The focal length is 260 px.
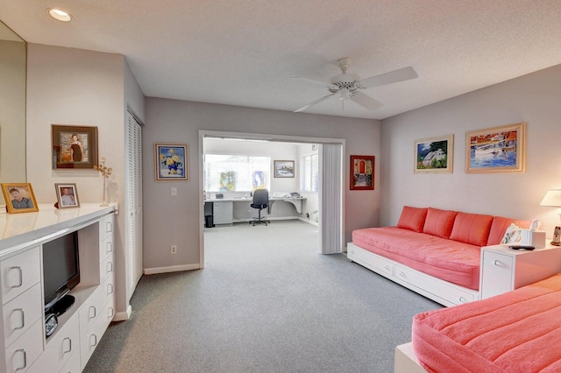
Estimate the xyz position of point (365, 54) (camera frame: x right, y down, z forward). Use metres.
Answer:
(0.78, -1.20, 2.34)

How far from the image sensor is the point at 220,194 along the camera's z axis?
7.30 metres

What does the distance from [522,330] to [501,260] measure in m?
1.06

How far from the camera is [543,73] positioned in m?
2.63

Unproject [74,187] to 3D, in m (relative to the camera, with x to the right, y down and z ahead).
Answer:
(-1.68, 0.01, 2.10)

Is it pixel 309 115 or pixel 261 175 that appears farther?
pixel 261 175

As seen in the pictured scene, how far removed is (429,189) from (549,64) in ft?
6.36

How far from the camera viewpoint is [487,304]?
1610 millimetres

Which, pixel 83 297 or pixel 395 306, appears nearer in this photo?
pixel 83 297

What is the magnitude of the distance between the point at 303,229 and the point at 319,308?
401 cm

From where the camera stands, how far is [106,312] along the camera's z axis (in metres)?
2.09

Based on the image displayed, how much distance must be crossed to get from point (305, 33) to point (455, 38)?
1.22 metres

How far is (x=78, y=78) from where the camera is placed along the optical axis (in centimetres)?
224

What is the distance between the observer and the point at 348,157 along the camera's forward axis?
183 inches

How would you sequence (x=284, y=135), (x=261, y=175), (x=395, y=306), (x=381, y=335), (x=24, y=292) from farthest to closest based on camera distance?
(x=261, y=175), (x=284, y=135), (x=395, y=306), (x=381, y=335), (x=24, y=292)

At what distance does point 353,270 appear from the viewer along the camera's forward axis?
3.70 m

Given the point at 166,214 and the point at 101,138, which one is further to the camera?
the point at 166,214

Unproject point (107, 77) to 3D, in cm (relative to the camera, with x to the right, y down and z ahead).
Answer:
(-155, -97, 230)

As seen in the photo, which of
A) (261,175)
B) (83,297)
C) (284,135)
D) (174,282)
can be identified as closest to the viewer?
(83,297)

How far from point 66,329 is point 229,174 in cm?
637

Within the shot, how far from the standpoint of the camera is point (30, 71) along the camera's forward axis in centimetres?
213

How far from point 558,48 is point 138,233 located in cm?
470

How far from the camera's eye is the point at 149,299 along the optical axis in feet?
9.25
